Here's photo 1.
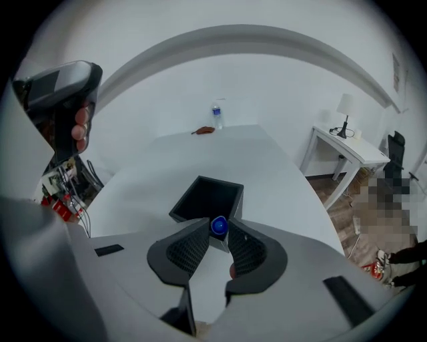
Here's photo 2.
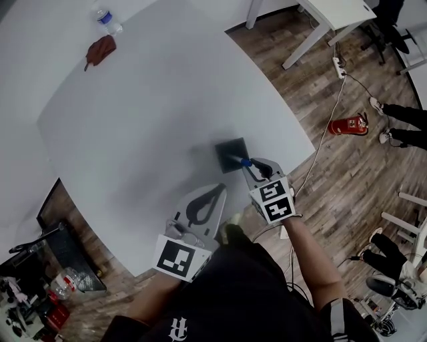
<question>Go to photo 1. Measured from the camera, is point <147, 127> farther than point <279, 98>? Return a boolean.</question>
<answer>true</answer>
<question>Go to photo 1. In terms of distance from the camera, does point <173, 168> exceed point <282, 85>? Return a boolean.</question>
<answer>false</answer>
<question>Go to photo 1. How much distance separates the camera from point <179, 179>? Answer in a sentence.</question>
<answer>I'd estimate 14.5 inches.</answer>
